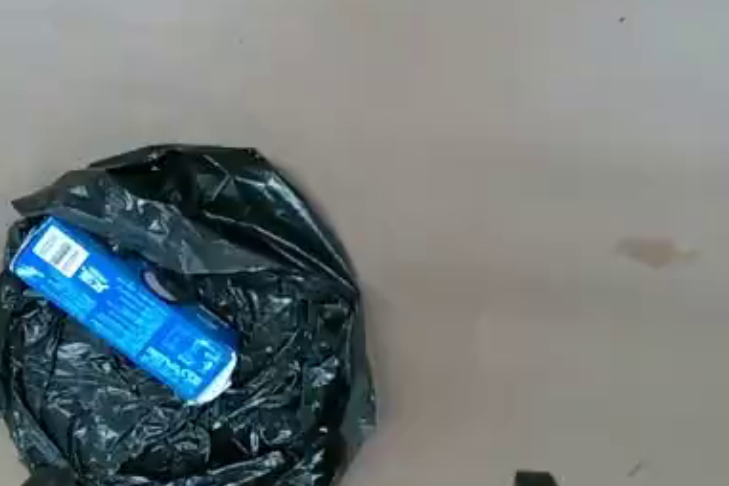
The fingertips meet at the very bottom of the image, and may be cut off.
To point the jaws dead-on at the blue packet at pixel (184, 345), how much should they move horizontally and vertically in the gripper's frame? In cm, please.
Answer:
left: 11.7, down: 8.2
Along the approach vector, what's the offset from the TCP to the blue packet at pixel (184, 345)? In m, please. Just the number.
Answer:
0.410
